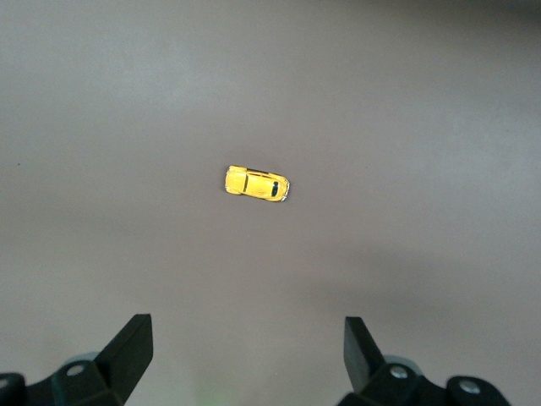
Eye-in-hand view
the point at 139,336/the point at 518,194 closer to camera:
point at 139,336
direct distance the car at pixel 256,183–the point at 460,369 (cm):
53.3
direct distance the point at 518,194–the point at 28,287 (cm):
92.4
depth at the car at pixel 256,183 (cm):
54.6
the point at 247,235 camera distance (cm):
59.8
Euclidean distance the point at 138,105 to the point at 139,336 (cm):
51.5
